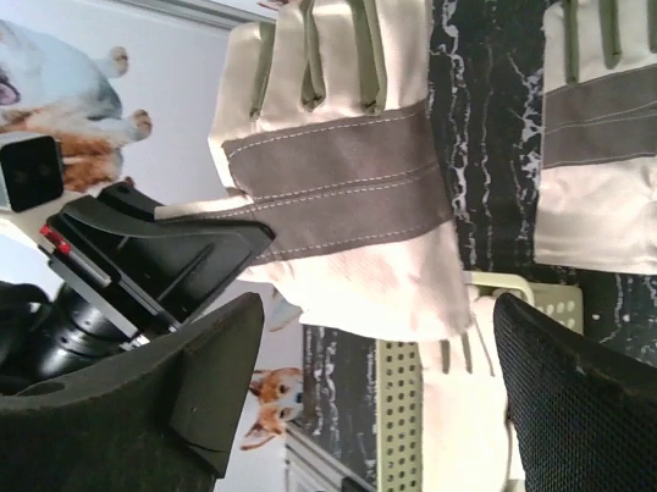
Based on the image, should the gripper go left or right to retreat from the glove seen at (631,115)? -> Left
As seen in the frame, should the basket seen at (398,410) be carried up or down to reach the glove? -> Up
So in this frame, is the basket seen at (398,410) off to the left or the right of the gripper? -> Right
